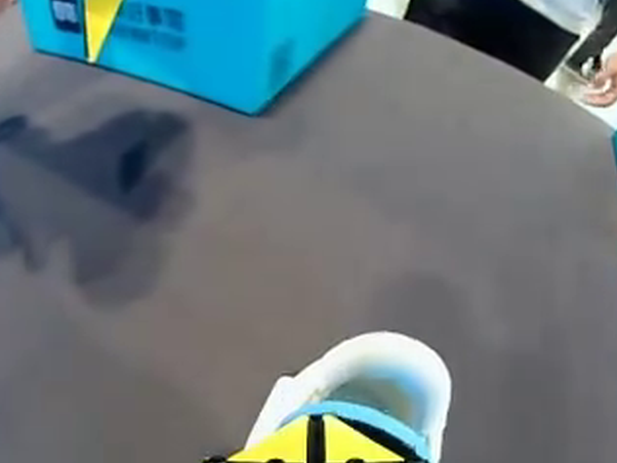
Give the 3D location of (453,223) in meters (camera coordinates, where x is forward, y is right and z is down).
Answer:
(0.324, 0.120, -0.008)

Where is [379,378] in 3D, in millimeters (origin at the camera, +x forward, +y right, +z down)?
(136, 25, 51)

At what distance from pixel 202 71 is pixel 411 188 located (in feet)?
0.710

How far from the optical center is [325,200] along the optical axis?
320 mm

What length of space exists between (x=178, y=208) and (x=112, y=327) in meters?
0.103

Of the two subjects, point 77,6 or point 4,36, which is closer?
point 77,6

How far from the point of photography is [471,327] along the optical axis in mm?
270

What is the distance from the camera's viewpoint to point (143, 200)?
300 mm

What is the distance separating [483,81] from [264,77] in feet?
0.992

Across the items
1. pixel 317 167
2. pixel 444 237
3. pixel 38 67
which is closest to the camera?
pixel 444 237

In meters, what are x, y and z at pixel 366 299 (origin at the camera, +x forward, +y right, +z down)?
(0.274, 0.039, 0.046)

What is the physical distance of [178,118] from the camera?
359mm

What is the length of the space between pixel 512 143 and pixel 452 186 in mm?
125

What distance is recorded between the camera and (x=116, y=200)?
0.297 m

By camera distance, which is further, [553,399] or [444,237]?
[444,237]

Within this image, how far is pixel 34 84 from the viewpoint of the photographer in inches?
14.96

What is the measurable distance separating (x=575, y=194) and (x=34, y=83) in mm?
622

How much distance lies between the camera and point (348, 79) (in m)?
0.426

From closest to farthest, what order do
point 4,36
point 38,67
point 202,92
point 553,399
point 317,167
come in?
point 553,399 → point 317,167 → point 202,92 → point 38,67 → point 4,36

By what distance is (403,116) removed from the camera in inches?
15.69

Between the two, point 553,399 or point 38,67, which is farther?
point 38,67

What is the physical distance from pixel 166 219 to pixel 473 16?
0.671 meters

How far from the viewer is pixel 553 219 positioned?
0.346 meters
